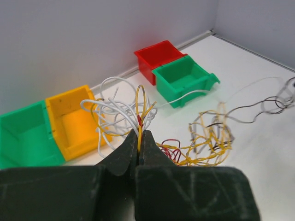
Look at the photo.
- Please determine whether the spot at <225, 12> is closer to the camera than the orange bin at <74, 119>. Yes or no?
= no
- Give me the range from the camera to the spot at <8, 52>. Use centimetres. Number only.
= 42.0
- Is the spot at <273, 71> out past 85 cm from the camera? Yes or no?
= no
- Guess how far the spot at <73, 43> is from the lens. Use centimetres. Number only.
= 50.1
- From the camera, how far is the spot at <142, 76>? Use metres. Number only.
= 0.651
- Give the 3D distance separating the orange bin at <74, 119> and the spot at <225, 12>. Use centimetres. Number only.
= 75.8
